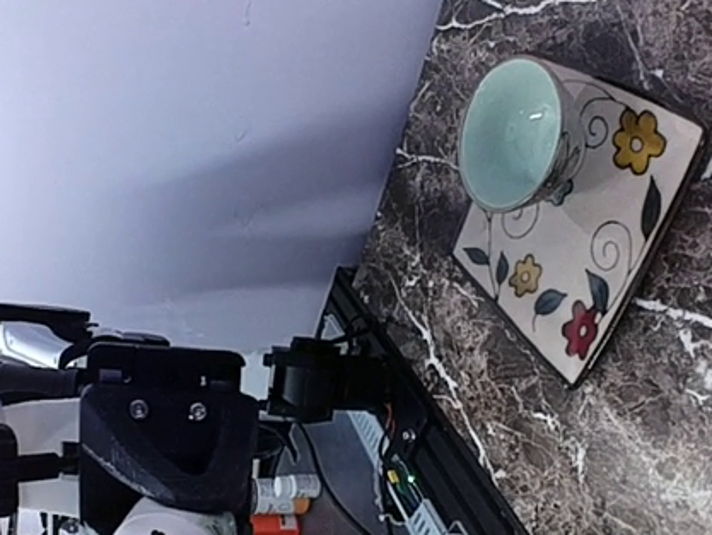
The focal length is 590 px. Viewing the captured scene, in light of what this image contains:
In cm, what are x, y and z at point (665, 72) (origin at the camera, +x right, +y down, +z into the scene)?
(22.5, -13.9, 36.9)

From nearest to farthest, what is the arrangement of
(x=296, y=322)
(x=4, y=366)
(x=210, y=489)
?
(x=210, y=489)
(x=4, y=366)
(x=296, y=322)

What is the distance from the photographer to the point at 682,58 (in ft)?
1.164

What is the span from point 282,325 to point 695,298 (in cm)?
59.8

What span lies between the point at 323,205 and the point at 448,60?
9.86 inches

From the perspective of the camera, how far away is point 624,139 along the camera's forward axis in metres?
0.390

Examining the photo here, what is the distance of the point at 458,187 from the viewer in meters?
0.591

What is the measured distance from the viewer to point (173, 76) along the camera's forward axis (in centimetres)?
63.3

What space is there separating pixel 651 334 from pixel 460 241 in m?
0.225

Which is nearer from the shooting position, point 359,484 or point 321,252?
point 359,484

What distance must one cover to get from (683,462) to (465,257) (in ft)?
0.917

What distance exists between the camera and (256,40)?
0.648 metres

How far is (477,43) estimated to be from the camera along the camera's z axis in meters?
0.584

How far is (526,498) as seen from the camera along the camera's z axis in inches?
17.30

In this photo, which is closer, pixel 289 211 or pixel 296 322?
pixel 289 211

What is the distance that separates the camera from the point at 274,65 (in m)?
0.667

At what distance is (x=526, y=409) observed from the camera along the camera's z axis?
460 mm

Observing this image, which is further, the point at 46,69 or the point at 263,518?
the point at 263,518

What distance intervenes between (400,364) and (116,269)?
37.9cm

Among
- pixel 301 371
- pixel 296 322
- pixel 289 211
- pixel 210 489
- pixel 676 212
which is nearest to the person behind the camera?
pixel 210 489

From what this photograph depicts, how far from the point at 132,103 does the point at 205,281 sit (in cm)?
25.7

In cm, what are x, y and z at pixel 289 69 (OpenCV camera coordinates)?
(-7.7, -23.9, 67.5)

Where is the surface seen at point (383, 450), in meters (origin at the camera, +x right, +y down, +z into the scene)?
(0.033, 0.206, 0.641)
